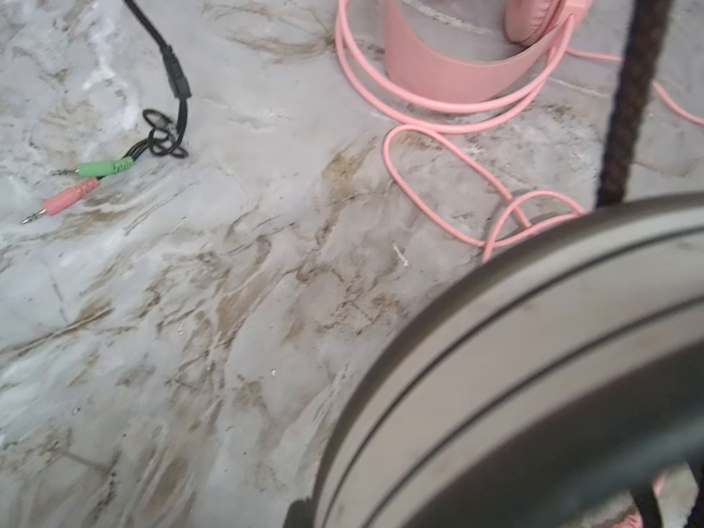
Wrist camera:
Is the spot at column 187, row 333 nearer than 60 centimeters to the camera or not? Return a boolean. True
How much distance separates the camera from the spot at column 673, row 150? 37.2 centimeters
Depth of the spot at column 299, row 33 from the viewer? 36.2 centimeters
